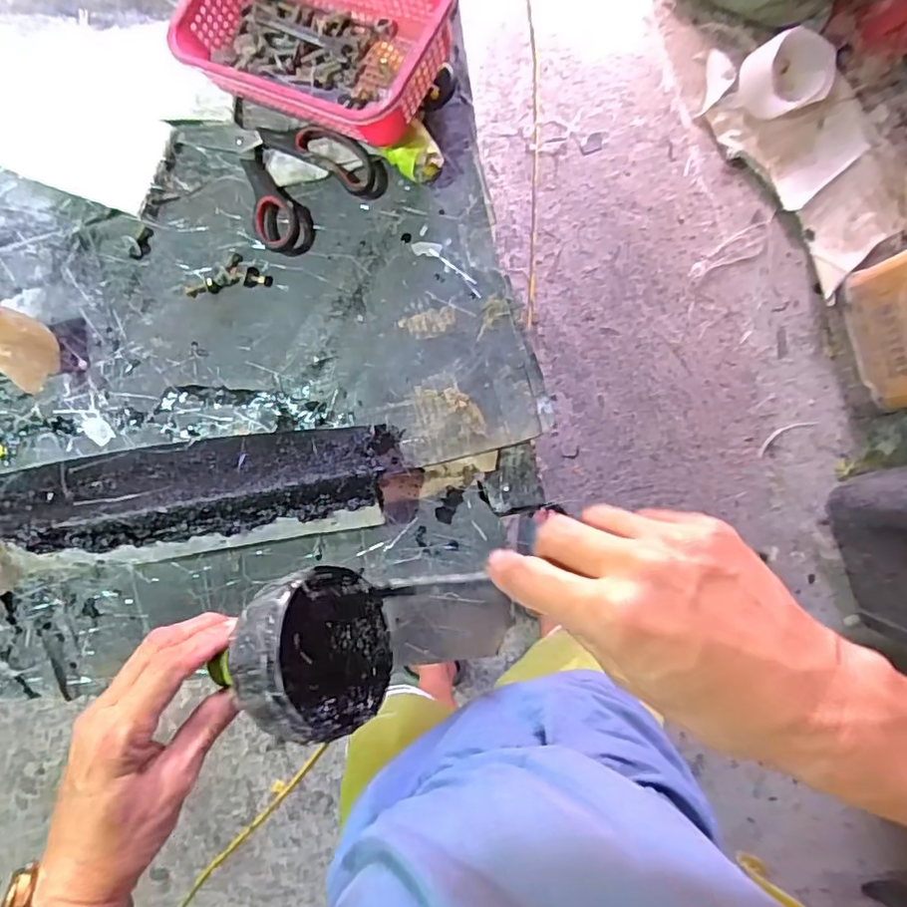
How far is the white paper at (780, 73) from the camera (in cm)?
125.7
